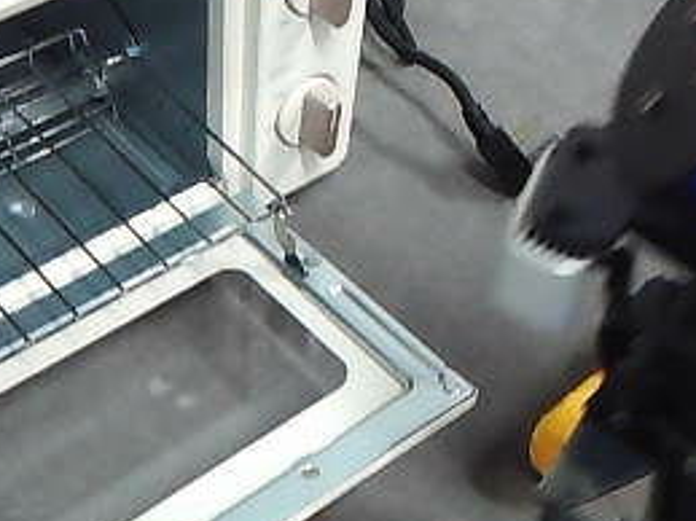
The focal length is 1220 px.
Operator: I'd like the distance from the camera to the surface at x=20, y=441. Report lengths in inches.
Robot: The depth is 21 inches.
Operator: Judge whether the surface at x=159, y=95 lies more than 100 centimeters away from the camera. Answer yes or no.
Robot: no
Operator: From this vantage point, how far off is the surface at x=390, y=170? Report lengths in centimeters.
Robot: Estimated at 68 centimeters.
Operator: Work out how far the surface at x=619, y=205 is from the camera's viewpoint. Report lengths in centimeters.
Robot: Close to 33 centimeters.
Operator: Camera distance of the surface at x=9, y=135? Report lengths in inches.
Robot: It's about 24 inches away.
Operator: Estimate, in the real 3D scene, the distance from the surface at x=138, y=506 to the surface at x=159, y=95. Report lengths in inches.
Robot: Close to 8 inches.
